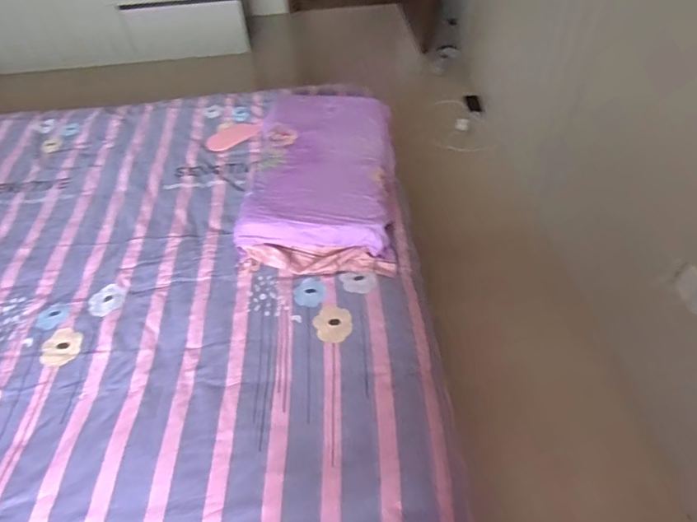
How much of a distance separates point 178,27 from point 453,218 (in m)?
1.663

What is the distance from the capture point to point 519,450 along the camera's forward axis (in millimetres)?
1973

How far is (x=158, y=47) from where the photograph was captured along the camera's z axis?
240.1cm

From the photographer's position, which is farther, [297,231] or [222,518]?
[297,231]

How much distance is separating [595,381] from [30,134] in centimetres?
213.3

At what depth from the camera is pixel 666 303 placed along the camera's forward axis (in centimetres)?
166.5

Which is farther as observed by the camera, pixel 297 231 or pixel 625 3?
pixel 625 3

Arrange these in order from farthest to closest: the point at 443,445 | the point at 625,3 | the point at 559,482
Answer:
the point at 559,482 → the point at 625,3 → the point at 443,445

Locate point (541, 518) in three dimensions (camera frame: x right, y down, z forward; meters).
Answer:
(0.729, 0.972, 1.804)

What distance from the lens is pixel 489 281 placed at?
2073 mm

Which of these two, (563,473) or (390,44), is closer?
(563,473)

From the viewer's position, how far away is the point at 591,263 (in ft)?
6.030

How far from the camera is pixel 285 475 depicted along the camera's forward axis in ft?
2.618

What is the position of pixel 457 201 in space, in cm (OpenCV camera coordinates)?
(47.5, -26.0, 207.9)

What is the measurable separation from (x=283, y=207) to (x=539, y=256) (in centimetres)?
129.1

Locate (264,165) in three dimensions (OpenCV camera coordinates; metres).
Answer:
(-0.208, -0.239, 1.189)

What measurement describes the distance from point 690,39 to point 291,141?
107.4 cm

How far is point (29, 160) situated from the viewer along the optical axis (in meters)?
1.393

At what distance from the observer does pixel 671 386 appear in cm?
165.7

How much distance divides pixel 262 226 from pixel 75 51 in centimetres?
184.3

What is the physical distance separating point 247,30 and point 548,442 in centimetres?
245.4

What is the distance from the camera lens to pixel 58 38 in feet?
7.156

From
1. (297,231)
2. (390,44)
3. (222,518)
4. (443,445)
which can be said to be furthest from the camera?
(390,44)
